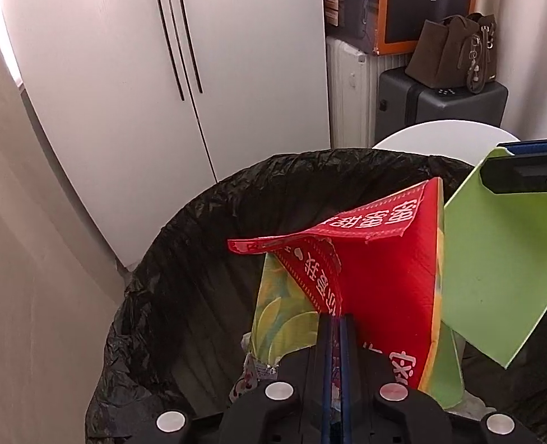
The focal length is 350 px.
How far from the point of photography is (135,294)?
0.564ft

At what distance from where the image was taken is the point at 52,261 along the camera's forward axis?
27.94 inches

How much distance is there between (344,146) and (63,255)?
3.591ft

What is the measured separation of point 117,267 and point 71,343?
730mm

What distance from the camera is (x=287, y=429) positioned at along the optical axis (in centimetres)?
6.9

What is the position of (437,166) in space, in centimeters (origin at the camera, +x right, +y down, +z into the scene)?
(10.7, -3.8, 20.8)

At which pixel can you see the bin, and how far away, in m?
(156, 277), 0.189 m

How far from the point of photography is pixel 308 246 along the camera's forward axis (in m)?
0.129

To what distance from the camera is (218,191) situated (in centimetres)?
22.3

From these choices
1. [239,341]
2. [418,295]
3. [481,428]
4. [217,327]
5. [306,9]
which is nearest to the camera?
[481,428]

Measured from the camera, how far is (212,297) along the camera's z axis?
25.2 cm

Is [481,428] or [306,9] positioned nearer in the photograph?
[481,428]

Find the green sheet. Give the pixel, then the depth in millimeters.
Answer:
(503, 277), 138 millimeters

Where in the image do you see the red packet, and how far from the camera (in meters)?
(380, 277), 0.104 meters

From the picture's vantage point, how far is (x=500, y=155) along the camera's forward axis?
134mm

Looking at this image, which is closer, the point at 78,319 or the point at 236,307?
the point at 236,307

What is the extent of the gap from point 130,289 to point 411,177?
0.624 ft

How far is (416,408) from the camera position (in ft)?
0.212

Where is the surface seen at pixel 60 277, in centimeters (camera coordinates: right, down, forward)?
(-52.4, 12.3, 71.5)

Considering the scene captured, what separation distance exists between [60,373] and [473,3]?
1.540 metres
